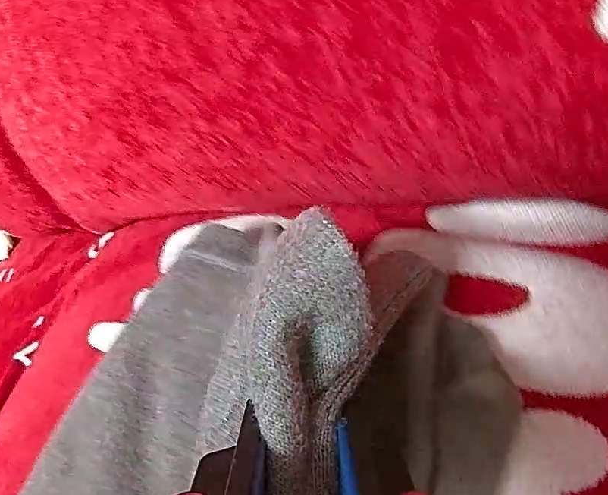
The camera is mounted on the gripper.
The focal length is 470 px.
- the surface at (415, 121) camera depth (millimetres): 166
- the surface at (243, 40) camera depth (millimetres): 171
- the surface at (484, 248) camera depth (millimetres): 203
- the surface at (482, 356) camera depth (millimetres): 166
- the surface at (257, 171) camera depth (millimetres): 241
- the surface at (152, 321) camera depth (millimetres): 238
